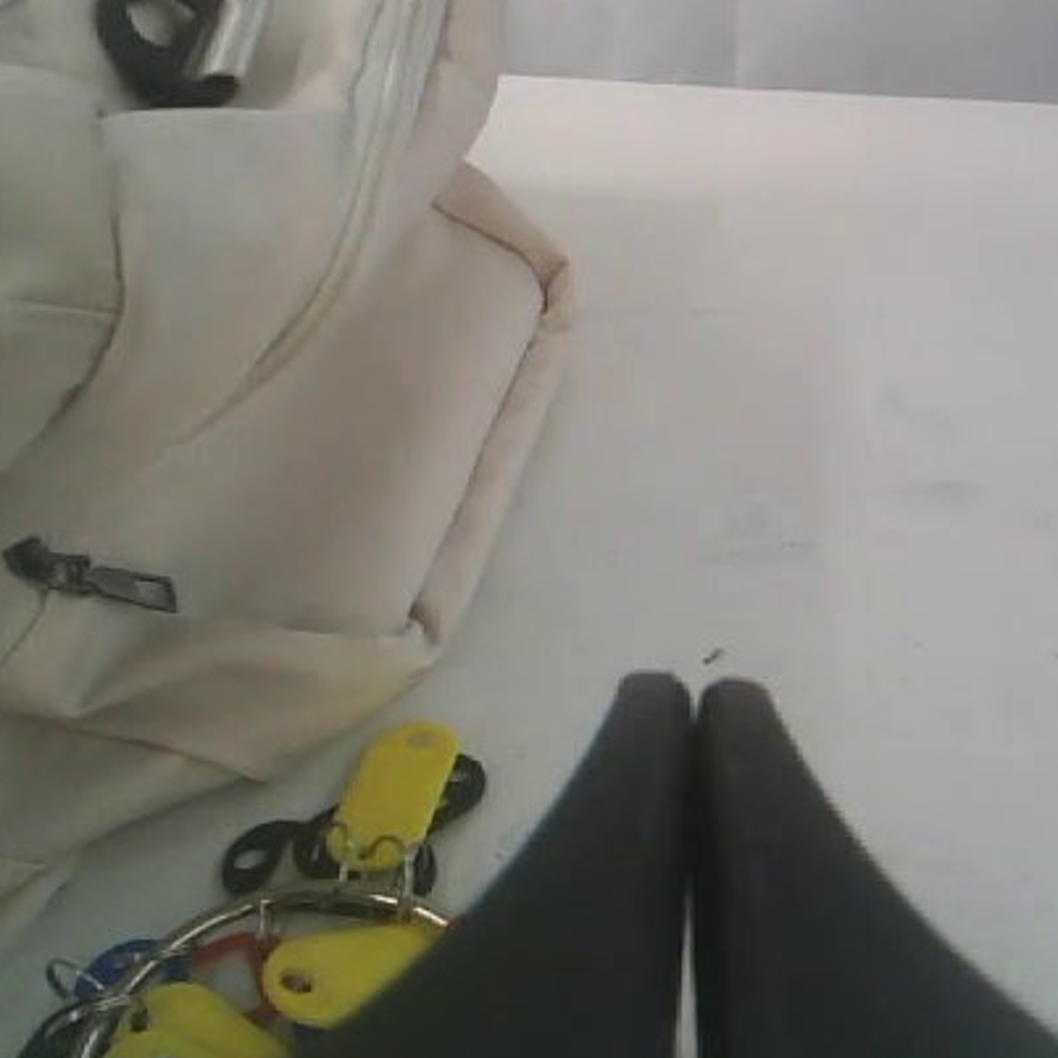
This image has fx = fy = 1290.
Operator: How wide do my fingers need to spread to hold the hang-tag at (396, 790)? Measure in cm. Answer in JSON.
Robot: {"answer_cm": 2.0}
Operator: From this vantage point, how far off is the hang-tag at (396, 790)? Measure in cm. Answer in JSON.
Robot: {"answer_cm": 29.6}
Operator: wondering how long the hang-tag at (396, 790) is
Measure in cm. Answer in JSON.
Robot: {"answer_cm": 3.9}
